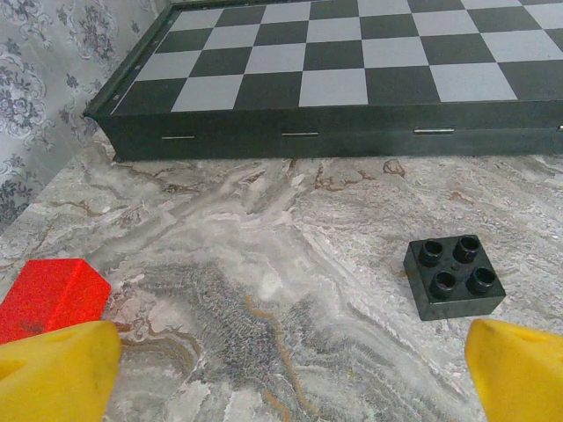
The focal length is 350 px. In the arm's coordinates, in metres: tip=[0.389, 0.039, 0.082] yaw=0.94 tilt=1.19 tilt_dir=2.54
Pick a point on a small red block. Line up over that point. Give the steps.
Small red block: at (55, 294)
Spot straight below the gripper: (303, 401)
Gap right in the image: about -0.106 m
Gap up in the image: about 0.038 m
Image right, in the arm's axes = (cos(yaw), sin(yaw)) = (cos(0.94), sin(0.94)) = (0.590, 0.808)
Image up, in the arm's axes = (-sin(yaw), cos(yaw)) = (-0.808, 0.590)
Move = gap right * image right + gap up * image up = -0.106 * (0.590, 0.808) + 0.038 * (-0.808, 0.590) = (-0.093, -0.063) m
Target = tip + move = (0.389, 0.039) + (-0.093, -0.063) = (0.296, -0.024) m
Length of the move = sqrt((-0.093)^2 + (-0.063)^2) = 0.112 m
Lined up before the move (within 0.02 m)? 0.112 >= 0.02, so no
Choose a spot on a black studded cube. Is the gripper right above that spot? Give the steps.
Black studded cube: at (454, 281)
Spot straight below the gripper: (303, 401)
Gap right in the image: about 0.065 m
Gap up in the image: about 0.038 m
Image right, in the arm's axes = (cos(yaw), sin(yaw)) = (cos(0.94), sin(0.94)) = (0.590, 0.808)
Image up, in the arm's axes = (-sin(yaw), cos(yaw)) = (-0.808, 0.590)
Move = gap right * image right + gap up * image up = 0.065 * (0.590, 0.808) + 0.038 * (-0.808, 0.590) = (0.008, 0.075) m
Target = tip + move = (0.389, 0.039) + (0.008, 0.075) = (0.397, 0.114) m
Length of the move = sqrt(0.008^2 + 0.075^2) = 0.075 m
Lined up (within 0.02 m)? 0.075 >= 0.02, so no
